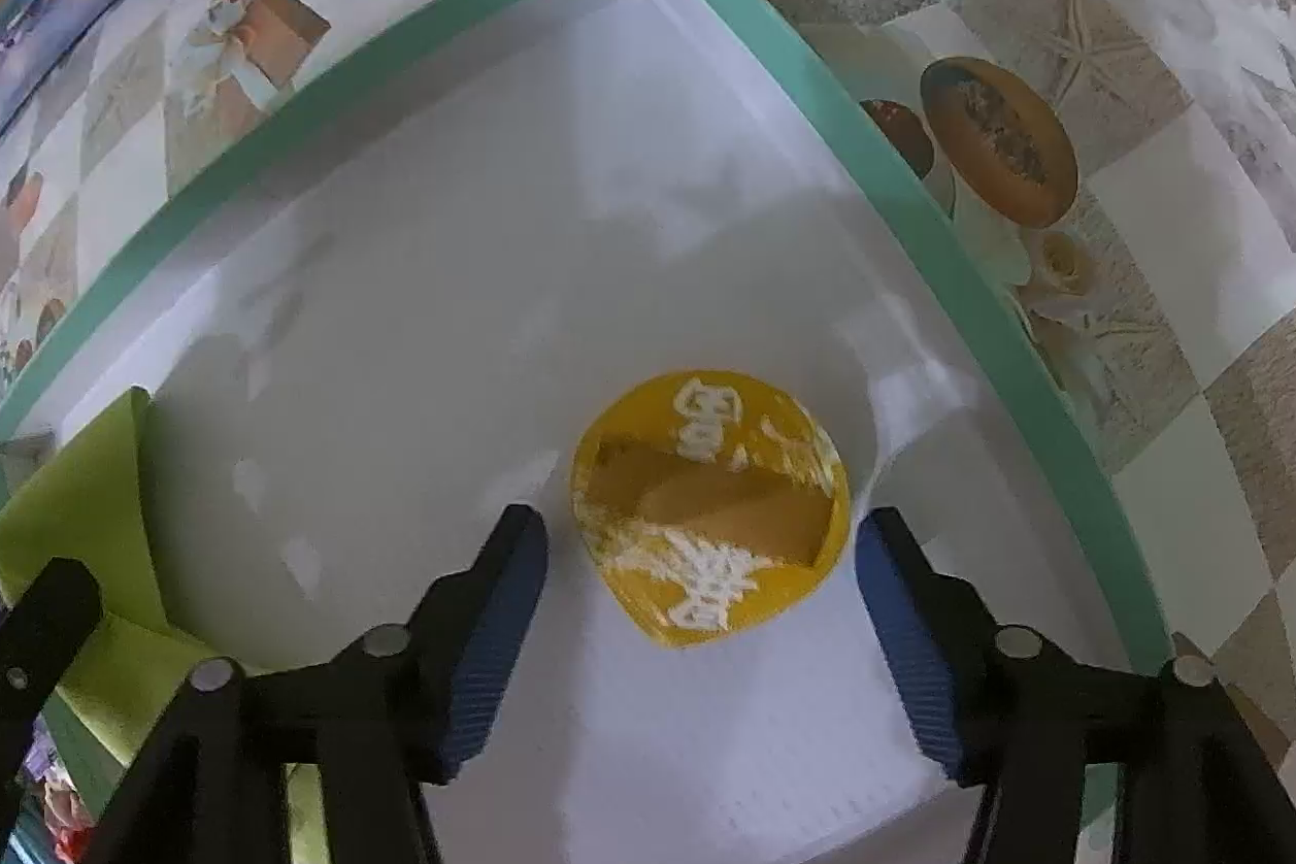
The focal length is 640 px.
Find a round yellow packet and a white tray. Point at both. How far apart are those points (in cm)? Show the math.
Round yellow packet: at (709, 496), depth: about 11.2 cm
White tray: at (589, 174), depth: about 14.6 cm
Offset across the image: about 7.3 cm
Depth offset = 14.6 - 11.2 = 3.4 cm
Total distance = sqrt(offset across the image^2 + depth offset^2) = sqrt(7.3^2 + 3.4^2) = 8.1 cm
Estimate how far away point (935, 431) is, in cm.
13.0
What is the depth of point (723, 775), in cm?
11.7
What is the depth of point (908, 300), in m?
0.133
